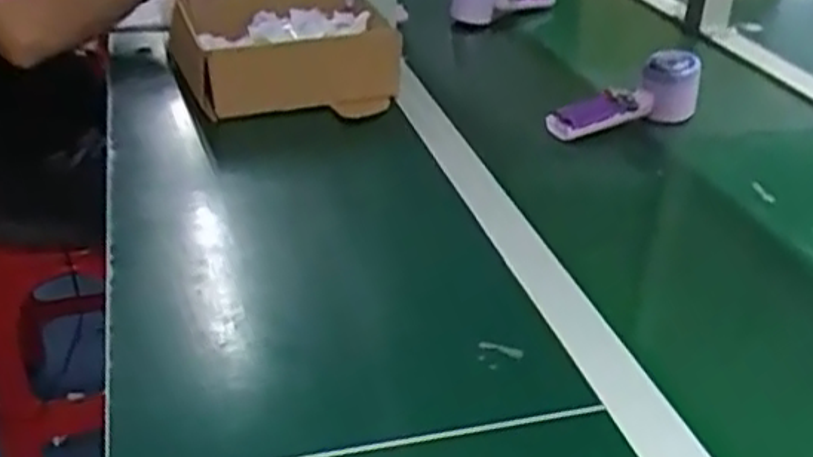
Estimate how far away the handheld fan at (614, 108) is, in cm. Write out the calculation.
Edges: (544, 118), (698, 92)
True size ≈ 15.6 cm
Apparent size = √((698 − 544)² + (118 − 92)²) = 156 px
Focal length ≈ 880 px
Distance from the camera = focal length × true size / apparent size = 880 × 15.6 / 156 = 88.0 cm
